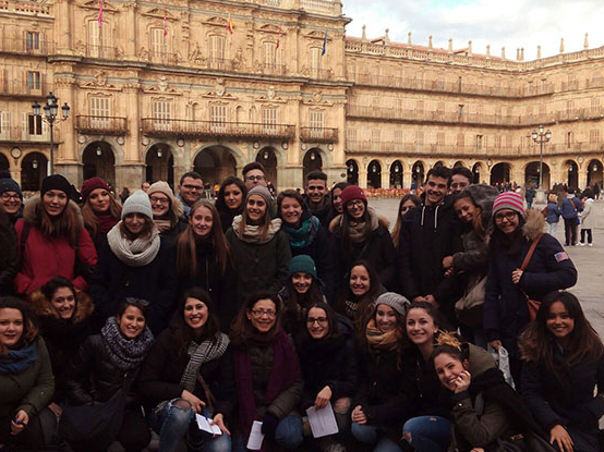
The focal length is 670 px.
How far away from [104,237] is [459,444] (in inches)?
119

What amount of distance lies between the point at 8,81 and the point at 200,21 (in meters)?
10.4

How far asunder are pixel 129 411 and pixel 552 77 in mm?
50626

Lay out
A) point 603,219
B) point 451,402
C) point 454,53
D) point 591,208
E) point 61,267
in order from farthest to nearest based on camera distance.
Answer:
point 454,53, point 603,219, point 591,208, point 61,267, point 451,402

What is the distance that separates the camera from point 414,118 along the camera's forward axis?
46778 mm

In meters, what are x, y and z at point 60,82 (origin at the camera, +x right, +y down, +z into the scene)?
(-11.98, -7.14, 33.06)

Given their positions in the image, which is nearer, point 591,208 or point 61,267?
point 61,267

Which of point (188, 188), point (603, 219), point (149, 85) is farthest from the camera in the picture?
point (149, 85)

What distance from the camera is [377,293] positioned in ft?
15.9

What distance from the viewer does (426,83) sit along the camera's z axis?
4753cm

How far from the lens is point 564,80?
159 ft

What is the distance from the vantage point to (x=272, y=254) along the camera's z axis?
5.07m

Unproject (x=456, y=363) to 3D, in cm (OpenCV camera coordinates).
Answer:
(84, 74, 363)

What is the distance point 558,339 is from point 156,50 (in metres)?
34.5

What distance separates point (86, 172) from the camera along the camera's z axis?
35921mm

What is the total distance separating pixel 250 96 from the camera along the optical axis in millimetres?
38199

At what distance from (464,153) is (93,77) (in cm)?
2731

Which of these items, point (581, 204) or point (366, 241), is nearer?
point (366, 241)

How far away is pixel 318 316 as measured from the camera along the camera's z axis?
4390mm

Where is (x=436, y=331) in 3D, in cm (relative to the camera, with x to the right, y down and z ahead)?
(82, 65, 409)

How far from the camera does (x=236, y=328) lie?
429 centimetres

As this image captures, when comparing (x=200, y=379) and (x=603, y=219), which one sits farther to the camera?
(x=603, y=219)

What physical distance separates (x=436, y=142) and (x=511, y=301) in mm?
44656
